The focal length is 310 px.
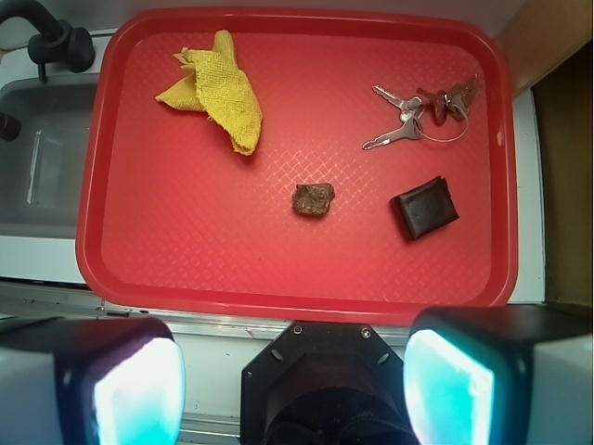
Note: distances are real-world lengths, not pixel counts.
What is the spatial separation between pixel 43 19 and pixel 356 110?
0.324 meters

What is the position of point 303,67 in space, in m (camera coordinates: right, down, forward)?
(0.022, -0.165, 0.311)

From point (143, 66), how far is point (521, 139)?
40.7 centimetres

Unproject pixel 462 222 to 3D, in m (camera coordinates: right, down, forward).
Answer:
(0.176, -0.005, 0.292)

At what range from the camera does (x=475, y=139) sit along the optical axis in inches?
11.79

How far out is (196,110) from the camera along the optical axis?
300 mm

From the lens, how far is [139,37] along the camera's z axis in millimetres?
318

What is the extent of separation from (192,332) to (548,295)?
0.356m

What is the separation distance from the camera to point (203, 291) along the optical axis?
29.2 cm

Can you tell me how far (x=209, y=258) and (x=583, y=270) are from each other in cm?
35.3

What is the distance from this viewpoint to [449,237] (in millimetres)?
292

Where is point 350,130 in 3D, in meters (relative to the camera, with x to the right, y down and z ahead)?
(0.068, -0.096, 0.303)

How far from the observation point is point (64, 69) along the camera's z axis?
1.079 ft

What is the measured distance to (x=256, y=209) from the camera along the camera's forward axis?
29.8 cm

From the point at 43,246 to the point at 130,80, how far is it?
19.8 cm

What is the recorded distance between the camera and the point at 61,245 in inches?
11.93

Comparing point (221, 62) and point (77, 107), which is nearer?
point (221, 62)

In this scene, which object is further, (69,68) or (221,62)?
(69,68)

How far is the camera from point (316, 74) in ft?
1.015

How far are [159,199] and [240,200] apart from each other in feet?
0.269
